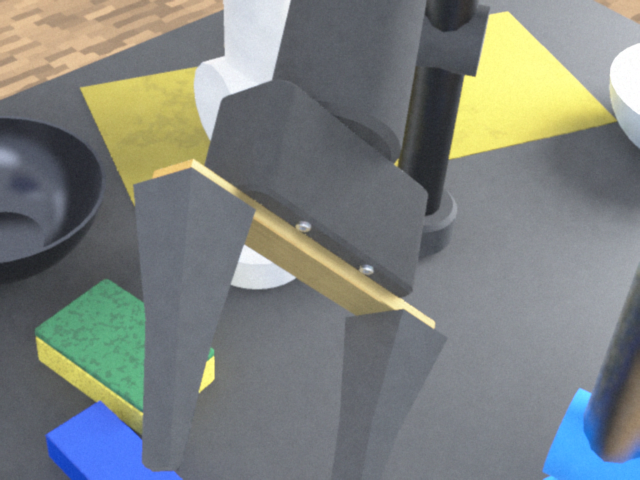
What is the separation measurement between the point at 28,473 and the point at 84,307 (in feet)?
0.420

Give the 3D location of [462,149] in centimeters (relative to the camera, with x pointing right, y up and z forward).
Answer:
(13.2, 8.4, 102.0)

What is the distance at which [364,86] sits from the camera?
1.253 ft

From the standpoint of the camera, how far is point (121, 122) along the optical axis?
1.014m

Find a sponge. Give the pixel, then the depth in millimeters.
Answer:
[103,349], 770 millimeters

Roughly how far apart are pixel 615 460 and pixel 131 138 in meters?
0.551

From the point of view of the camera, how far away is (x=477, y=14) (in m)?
0.777

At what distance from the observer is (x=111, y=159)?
97.6cm

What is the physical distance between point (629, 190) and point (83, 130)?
498mm

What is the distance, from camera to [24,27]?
111.22 inches

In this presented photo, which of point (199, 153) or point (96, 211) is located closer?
point (96, 211)

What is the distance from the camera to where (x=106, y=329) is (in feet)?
2.573

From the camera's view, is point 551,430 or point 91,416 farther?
point 551,430

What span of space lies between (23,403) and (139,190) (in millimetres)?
474

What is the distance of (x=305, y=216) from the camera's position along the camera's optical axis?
358 millimetres

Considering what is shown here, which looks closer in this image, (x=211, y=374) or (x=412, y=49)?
(x=412, y=49)

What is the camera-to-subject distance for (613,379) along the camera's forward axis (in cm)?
58.6

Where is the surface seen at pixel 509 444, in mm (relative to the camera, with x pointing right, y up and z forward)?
(133, -144, 775)
